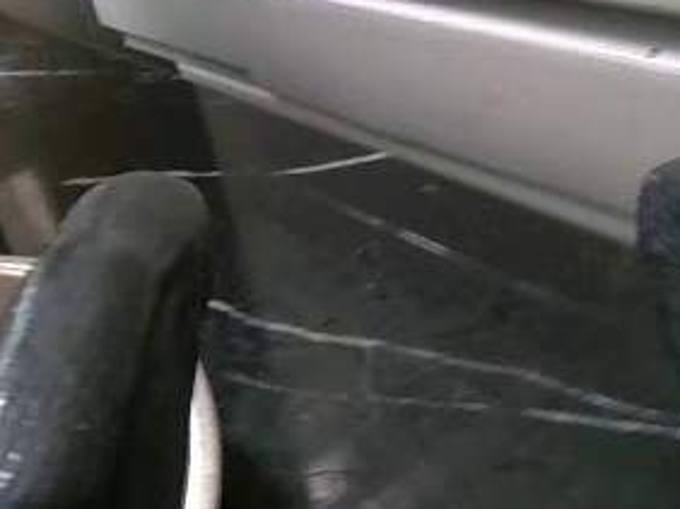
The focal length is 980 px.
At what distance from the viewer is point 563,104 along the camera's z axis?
29.9 cm

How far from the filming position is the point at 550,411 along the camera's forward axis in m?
0.219

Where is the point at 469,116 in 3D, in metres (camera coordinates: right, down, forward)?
(0.043, -0.048, 0.327)

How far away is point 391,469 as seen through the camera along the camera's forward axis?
0.213 metres

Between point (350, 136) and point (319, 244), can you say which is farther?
point (350, 136)

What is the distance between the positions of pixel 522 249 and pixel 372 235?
1.76 inches

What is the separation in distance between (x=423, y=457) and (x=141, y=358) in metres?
0.156

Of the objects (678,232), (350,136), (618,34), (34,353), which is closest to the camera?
(34,353)

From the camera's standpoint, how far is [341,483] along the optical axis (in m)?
0.212

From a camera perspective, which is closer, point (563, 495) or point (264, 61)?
point (563, 495)

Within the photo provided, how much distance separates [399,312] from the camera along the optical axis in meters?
0.255

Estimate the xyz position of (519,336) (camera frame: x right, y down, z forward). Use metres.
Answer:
(0.043, 0.019, 0.240)

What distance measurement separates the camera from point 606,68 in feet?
0.926

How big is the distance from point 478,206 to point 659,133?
0.056 metres

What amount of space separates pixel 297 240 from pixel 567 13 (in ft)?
0.356

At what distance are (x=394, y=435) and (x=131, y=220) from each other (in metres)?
0.151

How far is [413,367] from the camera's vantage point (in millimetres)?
238

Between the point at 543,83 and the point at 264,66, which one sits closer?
the point at 543,83

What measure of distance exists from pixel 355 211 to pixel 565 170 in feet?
0.230

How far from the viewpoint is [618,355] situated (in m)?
0.229

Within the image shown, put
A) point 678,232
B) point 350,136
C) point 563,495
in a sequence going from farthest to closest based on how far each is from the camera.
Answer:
point 350,136, point 563,495, point 678,232

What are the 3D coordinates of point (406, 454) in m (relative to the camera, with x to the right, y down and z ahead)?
(0.014, 0.043, 0.216)

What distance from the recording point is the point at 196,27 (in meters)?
0.420
